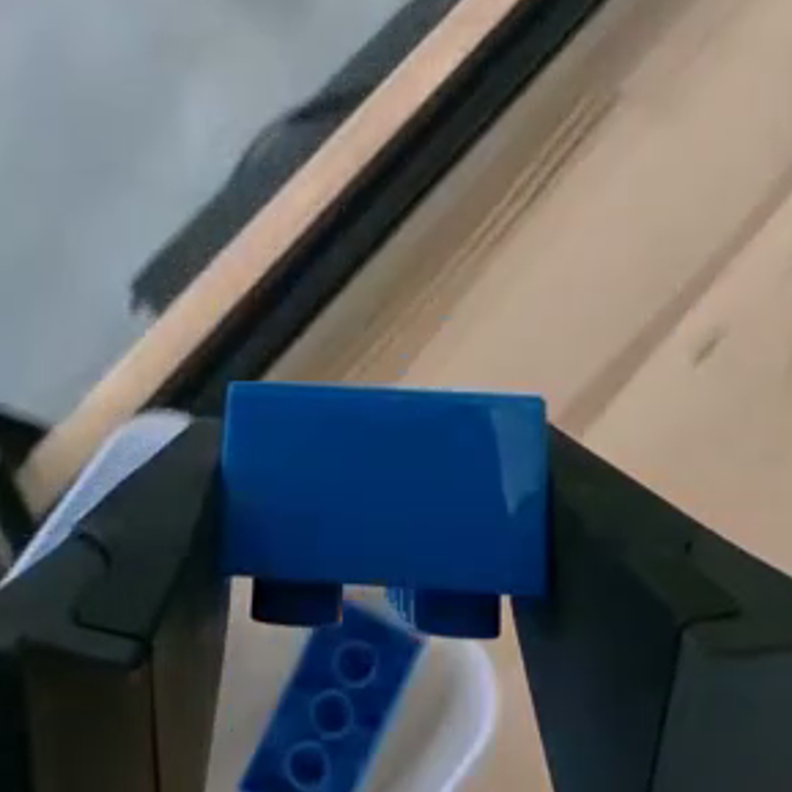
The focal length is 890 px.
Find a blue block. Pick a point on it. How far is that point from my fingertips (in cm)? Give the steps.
Where the fingertips would meet: pixel (365, 468), depth ≈ 11.0 cm
Blue block: pixel (360, 659), depth ≈ 26.1 cm
Forward = object depth − fingertip depth = 26.1 − 11.0 = 15.1 cm
Right of the fingertips ≈ 1.3 cm
Down from the fingertips ≈ 8.3 cm
Distance = √(forward² + right² + down²) = √(15.1² + 1.3² + 8.3²) = 17.3 cm
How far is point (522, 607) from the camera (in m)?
0.088
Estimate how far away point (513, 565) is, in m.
0.085
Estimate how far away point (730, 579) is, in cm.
6.7
